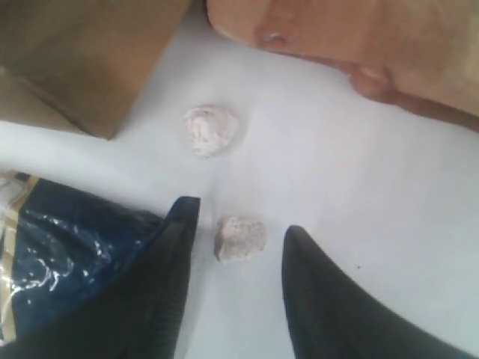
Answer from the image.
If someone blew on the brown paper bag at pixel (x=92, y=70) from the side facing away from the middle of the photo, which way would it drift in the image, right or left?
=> Right.
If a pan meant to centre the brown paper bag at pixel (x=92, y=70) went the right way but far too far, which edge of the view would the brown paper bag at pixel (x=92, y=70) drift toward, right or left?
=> Right.
